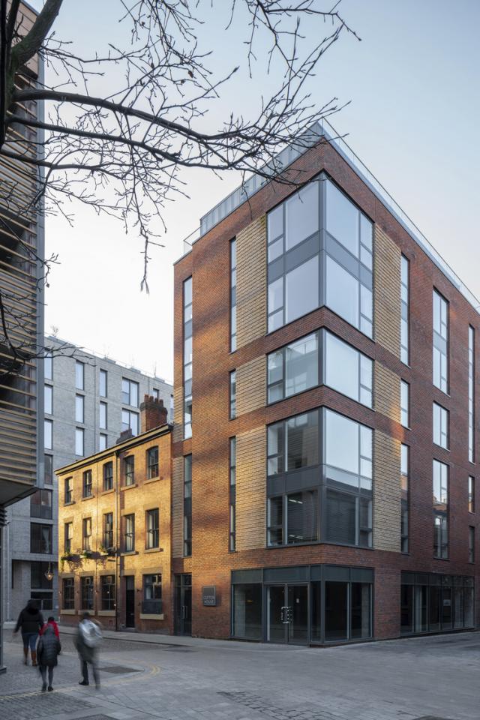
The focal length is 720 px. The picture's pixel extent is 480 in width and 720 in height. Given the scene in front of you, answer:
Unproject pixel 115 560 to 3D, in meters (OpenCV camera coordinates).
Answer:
(-6.12, 9.84, 35.28)

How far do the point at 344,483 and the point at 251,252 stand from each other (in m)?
9.77

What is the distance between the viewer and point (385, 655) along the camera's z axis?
20328mm

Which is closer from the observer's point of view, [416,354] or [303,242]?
[303,242]

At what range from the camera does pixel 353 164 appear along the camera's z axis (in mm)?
27016

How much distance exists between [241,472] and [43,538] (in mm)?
27114

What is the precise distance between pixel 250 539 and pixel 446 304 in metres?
15.9

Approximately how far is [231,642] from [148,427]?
1298 centimetres

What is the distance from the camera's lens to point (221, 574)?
1070 inches

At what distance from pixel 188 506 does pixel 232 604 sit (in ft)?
16.6

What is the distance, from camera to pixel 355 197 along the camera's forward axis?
87.4 ft

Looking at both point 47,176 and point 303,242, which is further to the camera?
point 303,242

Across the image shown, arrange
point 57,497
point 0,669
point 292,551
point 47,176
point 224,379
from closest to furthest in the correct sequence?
point 47,176
point 0,669
point 292,551
point 224,379
point 57,497

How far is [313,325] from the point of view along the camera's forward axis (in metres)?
24.3

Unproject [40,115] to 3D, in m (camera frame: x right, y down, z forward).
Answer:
(-4.66, -5.72, 16.84)

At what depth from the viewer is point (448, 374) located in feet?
112

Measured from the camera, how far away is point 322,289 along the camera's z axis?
2416cm

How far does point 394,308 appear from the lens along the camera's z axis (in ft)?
94.4

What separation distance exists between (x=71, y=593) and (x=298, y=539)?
20.6 metres

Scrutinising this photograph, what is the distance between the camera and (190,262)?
32625 millimetres

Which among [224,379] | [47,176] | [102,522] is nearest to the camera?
[47,176]

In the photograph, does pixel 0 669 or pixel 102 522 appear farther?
pixel 102 522

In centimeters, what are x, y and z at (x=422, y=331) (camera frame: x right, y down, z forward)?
(796, -123, 3138)
